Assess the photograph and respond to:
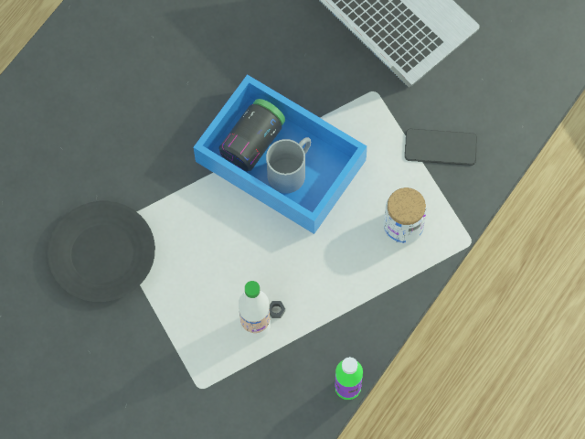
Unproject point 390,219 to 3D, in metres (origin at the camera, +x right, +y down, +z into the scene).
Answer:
(0.199, -0.001, 3.470)

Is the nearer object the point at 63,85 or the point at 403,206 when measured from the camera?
the point at 403,206

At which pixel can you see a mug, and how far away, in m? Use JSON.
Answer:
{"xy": [287, 165], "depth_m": 3.617}

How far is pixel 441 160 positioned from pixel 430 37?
29.0cm

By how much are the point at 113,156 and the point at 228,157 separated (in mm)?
248

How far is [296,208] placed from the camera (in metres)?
3.508

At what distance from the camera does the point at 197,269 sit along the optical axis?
3.541 metres

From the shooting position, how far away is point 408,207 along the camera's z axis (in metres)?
3.460

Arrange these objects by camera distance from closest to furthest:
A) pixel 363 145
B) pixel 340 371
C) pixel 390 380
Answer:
1. pixel 340 371
2. pixel 363 145
3. pixel 390 380

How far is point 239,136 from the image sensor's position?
3.556 metres

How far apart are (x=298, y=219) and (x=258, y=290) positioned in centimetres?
31.2

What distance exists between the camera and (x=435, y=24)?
3730mm

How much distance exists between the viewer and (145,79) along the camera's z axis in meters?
3.701

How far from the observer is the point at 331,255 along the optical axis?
3.550 m

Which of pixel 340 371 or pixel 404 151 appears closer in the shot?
pixel 340 371

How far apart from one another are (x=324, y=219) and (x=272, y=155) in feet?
0.559

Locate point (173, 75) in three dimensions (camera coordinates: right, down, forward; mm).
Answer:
(-257, -311, 3704)

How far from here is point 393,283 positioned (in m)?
3.526
